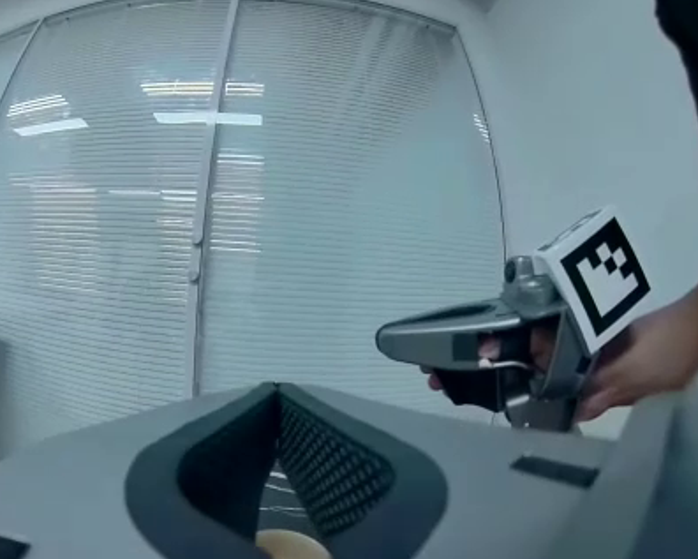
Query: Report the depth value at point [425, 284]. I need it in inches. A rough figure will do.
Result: 36 inches
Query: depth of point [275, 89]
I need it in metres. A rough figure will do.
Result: 0.77 metres
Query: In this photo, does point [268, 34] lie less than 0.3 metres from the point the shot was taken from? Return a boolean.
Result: False
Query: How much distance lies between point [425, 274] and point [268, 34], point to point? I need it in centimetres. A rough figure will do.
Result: 109 centimetres
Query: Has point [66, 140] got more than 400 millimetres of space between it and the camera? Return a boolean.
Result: True
